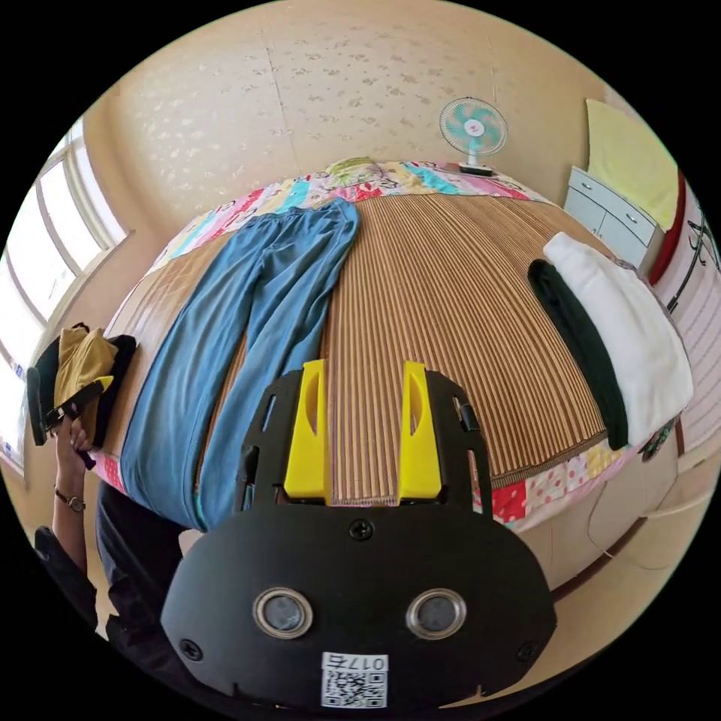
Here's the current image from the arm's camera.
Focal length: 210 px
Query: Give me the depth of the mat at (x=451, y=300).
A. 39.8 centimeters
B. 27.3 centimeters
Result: B. 27.3 centimeters
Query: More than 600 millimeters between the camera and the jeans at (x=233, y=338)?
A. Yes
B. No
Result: B. No
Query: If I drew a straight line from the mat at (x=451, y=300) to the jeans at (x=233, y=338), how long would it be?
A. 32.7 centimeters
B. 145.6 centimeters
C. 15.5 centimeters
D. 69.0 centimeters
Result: A. 32.7 centimeters
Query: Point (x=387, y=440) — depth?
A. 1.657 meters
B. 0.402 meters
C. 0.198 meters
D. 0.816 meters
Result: C. 0.198 meters
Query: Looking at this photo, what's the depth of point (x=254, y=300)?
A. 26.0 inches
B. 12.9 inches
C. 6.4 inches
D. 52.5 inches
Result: B. 12.9 inches
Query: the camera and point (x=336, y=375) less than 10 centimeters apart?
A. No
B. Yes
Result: A. No
